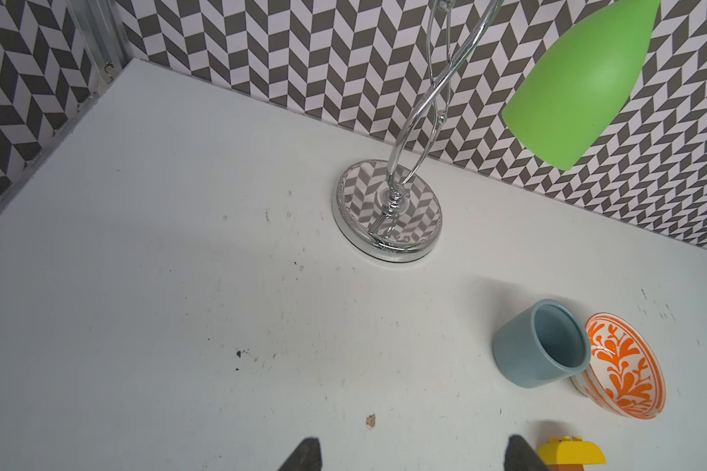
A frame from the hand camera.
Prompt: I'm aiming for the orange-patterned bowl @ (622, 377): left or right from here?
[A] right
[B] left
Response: [A] right

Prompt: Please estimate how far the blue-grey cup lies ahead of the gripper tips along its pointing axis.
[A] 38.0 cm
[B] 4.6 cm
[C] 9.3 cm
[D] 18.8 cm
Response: [D] 18.8 cm

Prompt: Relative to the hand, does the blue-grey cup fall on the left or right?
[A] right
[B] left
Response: [A] right

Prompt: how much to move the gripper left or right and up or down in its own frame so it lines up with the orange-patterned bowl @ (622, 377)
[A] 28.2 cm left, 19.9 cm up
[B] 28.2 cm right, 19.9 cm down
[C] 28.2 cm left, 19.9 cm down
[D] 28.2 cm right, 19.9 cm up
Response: [B] 28.2 cm right, 19.9 cm down

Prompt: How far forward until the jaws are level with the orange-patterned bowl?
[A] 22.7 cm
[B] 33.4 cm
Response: [A] 22.7 cm

